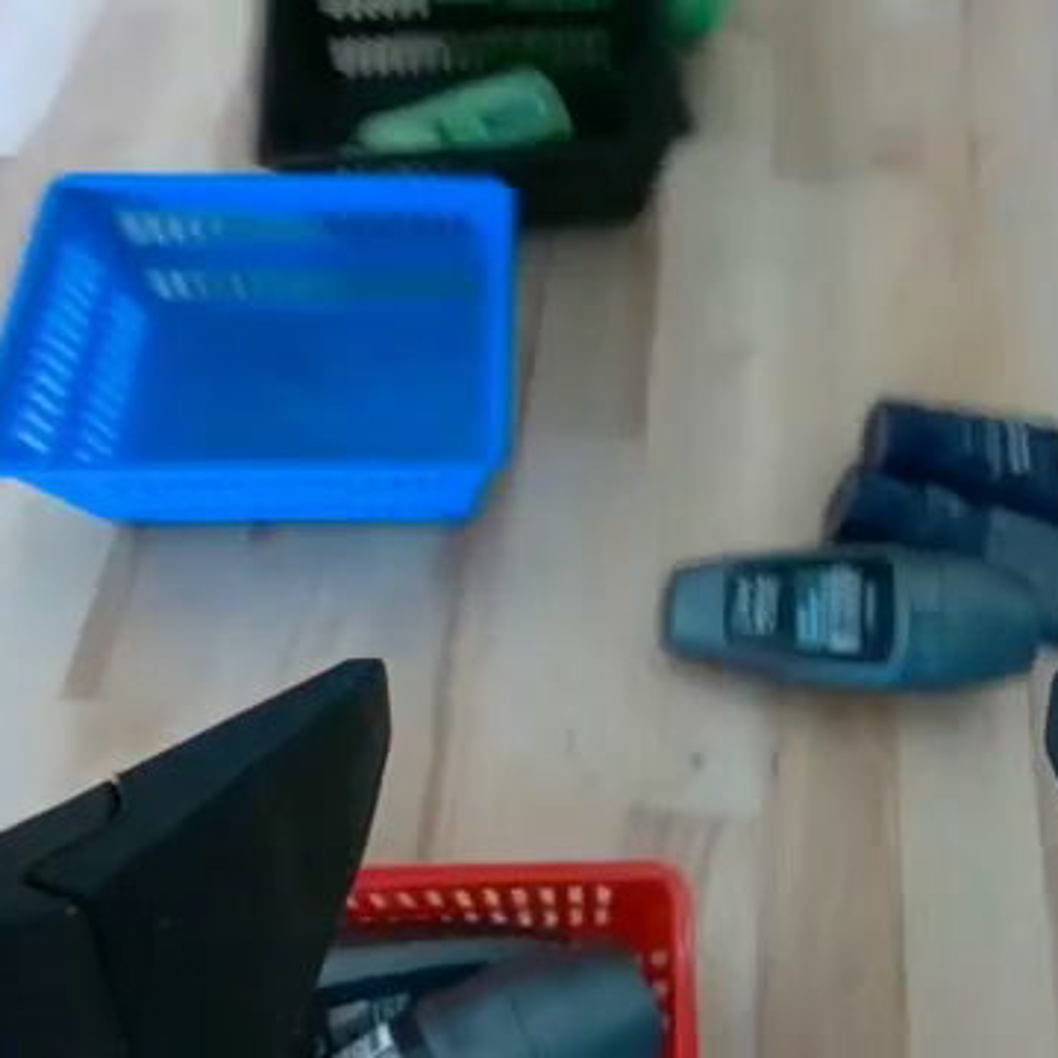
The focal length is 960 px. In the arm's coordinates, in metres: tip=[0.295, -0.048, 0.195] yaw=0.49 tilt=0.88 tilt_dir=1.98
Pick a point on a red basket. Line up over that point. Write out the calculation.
Red basket: pixel (586, 900)
Going straight down, the gripper lands at: (627, 913)
Gap right in the picture ≈ -0.010 m
Gap up in the picture ≈ 0.003 m
Picture right, in the arm's axes = (cos(yaw), sin(yaw)) = (cos(0.49), sin(0.49)) = (0.882, 0.471)
Picture up, in the arm's axes = (-sin(yaw), cos(yaw)) = (-0.471, 0.882)
Move = gap right × picture right + gap up × picture up = -0.010 × (0.882, 0.471) + 0.003 × (-0.471, 0.882) = (-0.010, -0.002) m
Target = tip + move = (0.295, -0.048) + (-0.010, -0.002) = (0.285, -0.050) m
Length of the move = √((-0.010)² + (-0.002)²) = 0.010 m
Lined up before moving (within 0.02 m)? 0.010 < 0.02, so yes
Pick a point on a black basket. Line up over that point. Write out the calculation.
Black basket: pixel (365, 57)
Going straight down, the gripper lands at: (627, 913)
Gap right in the picture ≈ -0.111 m
Gap up in the picture ≈ 0.337 m
Picture right, in the arm's axes = (cos(yaw), sin(yaw)) = (cos(0.49), sin(0.49)) = (0.882, 0.471)
Picture up, in the arm's axes = (-sin(yaw), cos(yaw)) = (-0.471, 0.882)
Move = gap right × picture right + gap up × picture up = -0.111 × (0.882, 0.471) + 0.337 × (-0.471, 0.882) = (-0.257, 0.245) m
Target = tip + move = (0.295, -0.048) + (-0.257, 0.245) = (0.038, 0.197) m
Length of the move = √((-0.257)² + 0.245²) = 0.355 m
Lined up before moving (within 0.02 m)? 0.355 ≥ 0.02, so no
